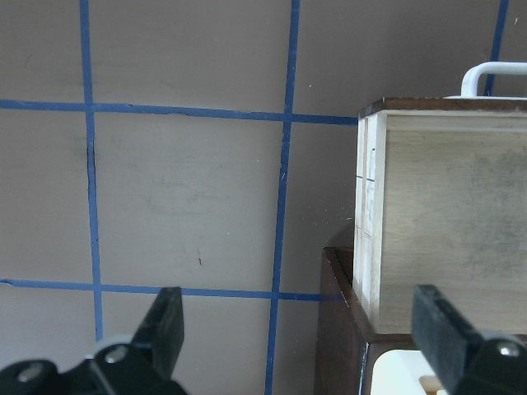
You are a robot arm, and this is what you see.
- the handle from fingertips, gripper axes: right: 17.1 centimeters / up: 11.1 centimeters / forward: 19.6 centimeters
